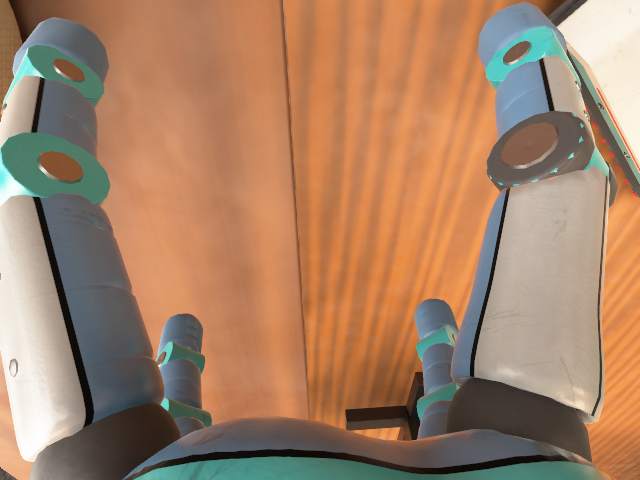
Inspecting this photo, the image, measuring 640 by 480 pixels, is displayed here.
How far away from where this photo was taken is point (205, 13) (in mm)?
136

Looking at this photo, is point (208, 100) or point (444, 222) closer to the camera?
point (208, 100)

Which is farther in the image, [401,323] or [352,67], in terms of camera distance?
[401,323]

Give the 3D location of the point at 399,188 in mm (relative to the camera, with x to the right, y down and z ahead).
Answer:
(154, -100, 736)

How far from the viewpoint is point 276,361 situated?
0.913 feet

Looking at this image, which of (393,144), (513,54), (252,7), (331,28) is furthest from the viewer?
(393,144)

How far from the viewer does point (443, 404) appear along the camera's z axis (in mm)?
110

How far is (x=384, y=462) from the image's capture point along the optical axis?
0.035 metres

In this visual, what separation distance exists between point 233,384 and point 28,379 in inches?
10.69

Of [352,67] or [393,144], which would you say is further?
[393,144]

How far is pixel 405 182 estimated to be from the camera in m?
0.728

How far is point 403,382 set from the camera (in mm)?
1205

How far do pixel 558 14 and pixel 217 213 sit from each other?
57.7 centimetres

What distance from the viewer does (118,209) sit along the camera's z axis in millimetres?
186

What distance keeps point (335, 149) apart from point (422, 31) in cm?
22.4

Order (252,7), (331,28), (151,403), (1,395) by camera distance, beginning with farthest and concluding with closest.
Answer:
(331,28), (1,395), (252,7), (151,403)

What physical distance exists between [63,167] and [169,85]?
0.107m

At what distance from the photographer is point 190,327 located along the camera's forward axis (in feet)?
0.488

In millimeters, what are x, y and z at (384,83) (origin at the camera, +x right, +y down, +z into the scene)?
(103, -250, 607)

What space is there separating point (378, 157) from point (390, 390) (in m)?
0.847

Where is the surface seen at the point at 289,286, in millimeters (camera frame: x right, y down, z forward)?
(-18, 28, 228)

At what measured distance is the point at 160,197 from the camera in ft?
0.601

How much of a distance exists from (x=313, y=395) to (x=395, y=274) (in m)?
0.572
